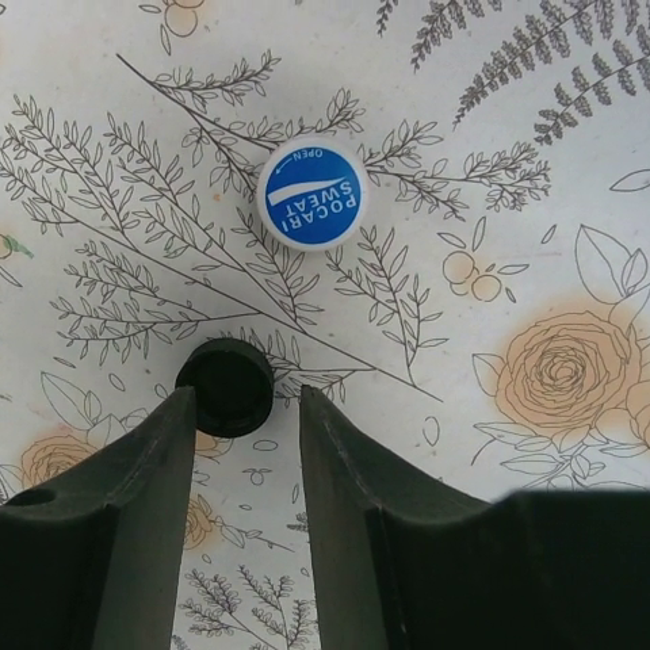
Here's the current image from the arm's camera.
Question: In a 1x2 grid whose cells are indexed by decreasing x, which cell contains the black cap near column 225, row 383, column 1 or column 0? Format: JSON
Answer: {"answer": "column 1"}

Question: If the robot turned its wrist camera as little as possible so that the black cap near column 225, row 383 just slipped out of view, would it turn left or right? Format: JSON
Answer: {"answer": "right"}

